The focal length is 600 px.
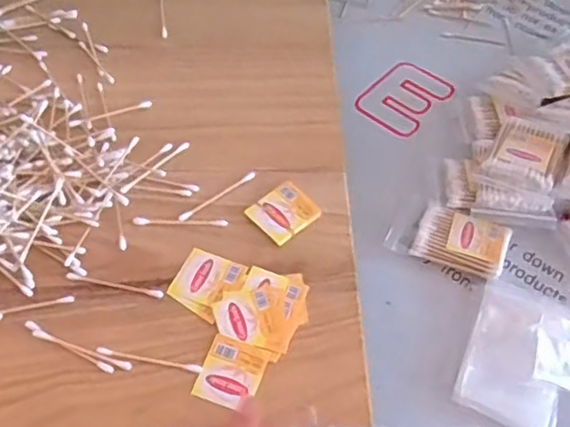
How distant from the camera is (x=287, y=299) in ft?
1.364

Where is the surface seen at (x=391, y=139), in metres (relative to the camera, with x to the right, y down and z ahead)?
(0.102, -0.071, 0.573)

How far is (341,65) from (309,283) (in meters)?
0.290

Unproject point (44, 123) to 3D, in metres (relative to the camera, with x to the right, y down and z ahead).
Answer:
(-0.198, -0.074, 0.491)

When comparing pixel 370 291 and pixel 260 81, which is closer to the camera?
pixel 370 291

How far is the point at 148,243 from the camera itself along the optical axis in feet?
1.456

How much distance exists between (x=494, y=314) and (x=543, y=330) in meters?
0.037

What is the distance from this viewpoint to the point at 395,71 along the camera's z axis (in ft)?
2.053

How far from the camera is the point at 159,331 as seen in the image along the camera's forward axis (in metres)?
0.406

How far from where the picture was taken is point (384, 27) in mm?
665

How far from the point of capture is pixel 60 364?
0.391 m

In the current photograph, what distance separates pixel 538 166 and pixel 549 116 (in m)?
0.069

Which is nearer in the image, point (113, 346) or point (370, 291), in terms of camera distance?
point (113, 346)

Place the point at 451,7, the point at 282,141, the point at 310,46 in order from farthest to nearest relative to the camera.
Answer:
the point at 451,7 → the point at 310,46 → the point at 282,141

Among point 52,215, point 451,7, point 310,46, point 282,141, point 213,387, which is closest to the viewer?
point 213,387

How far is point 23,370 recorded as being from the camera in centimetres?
38.8

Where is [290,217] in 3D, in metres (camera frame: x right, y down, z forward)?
(0.004, 0.003, 0.452)

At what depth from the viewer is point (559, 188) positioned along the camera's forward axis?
1.598 ft

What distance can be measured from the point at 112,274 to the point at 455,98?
0.376 meters

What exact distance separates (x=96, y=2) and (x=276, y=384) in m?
0.436

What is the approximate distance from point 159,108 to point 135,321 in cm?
19.9

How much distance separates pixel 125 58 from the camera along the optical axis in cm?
55.2

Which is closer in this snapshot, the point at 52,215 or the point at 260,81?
the point at 52,215
